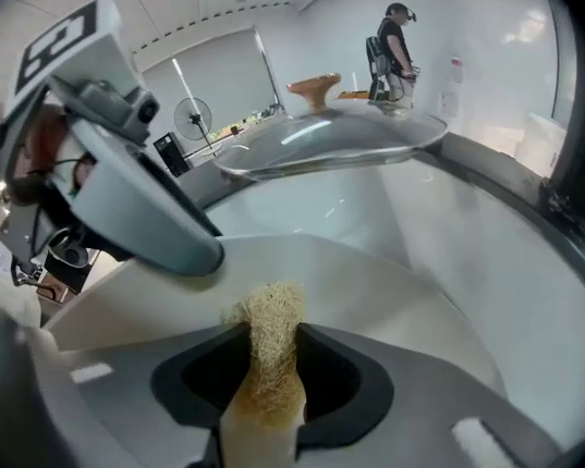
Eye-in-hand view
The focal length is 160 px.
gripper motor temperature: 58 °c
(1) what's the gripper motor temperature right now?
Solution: 58 °c
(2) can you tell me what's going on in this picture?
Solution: a gripper is holding a tan, fibrous scrubber over a big white surface, with a clear lid with a wooden knob behind it and a person standing in the background of a white room.
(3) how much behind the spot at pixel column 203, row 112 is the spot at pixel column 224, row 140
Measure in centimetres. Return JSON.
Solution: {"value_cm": 61}
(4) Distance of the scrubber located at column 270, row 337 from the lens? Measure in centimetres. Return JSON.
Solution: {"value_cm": 9}
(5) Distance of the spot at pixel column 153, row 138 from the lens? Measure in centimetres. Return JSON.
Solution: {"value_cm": 229}
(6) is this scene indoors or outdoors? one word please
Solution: indoors
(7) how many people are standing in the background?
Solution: just one
